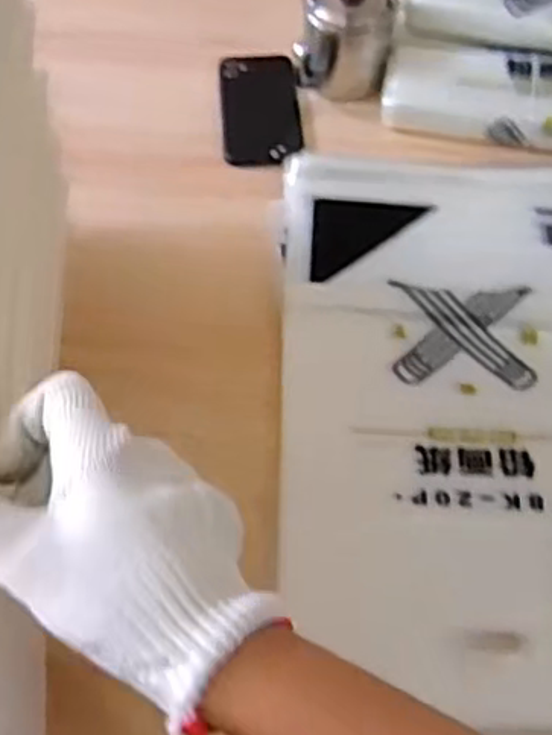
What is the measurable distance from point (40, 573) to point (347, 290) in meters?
0.47

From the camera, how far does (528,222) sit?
0.79m

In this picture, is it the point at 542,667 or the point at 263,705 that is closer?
the point at 263,705

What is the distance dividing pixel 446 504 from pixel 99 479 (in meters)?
0.38

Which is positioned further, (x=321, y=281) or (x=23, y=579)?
(x=321, y=281)

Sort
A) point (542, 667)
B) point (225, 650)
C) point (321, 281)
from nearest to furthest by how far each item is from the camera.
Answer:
1. point (225, 650)
2. point (542, 667)
3. point (321, 281)

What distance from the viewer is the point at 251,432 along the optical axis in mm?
697

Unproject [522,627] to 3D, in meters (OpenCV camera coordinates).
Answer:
(0.163, 0.171, 0.616)

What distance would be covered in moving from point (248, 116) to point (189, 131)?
62 millimetres

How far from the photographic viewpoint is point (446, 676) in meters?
0.61

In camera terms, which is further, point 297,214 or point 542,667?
point 297,214

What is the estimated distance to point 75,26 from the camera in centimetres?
97.3

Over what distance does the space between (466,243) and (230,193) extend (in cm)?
21.6

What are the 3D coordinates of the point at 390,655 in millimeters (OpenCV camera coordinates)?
(76, 190, 621)

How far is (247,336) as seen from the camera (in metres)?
0.74

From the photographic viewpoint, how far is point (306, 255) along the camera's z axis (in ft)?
2.50

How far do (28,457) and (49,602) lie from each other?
0.233ft

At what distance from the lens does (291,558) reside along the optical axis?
25.27 inches

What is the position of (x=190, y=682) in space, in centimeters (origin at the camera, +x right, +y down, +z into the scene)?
(-2.8, 10.1, 30.3)

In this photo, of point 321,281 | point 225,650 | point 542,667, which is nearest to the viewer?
point 225,650

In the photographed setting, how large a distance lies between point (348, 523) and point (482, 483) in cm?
10.3

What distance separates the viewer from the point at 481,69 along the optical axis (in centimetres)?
83.3

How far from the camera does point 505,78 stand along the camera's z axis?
0.83 metres
